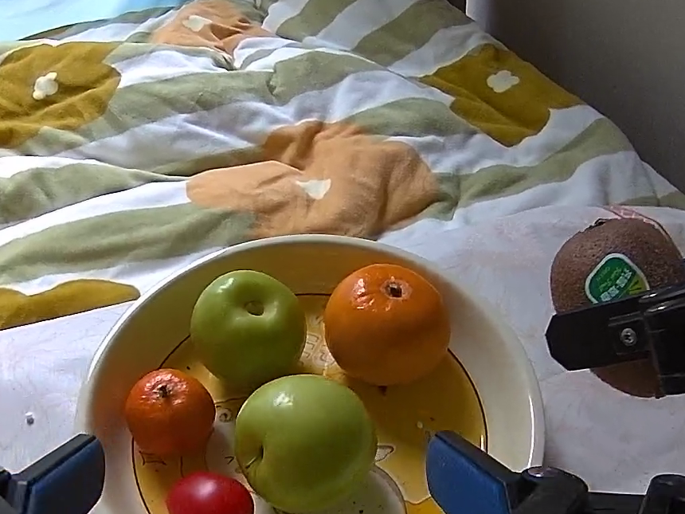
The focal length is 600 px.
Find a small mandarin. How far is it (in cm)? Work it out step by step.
Pixel: (169, 410)
Edge pixels: (123, 414), (215, 414)
Apparent span = 215 - 123 = 92 px
Actual span ≈ 4.0 cm
Distance = focal length * actual span / apparent span = 600 * 4.0 / 92 = 26.1 cm
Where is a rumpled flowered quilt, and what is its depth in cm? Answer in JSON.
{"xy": [131, 154], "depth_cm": 74.4}
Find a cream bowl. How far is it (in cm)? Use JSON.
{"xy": [510, 369], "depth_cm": 24.8}
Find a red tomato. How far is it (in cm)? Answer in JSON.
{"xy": [211, 508], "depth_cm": 21.6}
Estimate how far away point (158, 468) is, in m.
0.253
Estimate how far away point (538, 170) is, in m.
0.652
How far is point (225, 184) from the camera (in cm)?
66.7
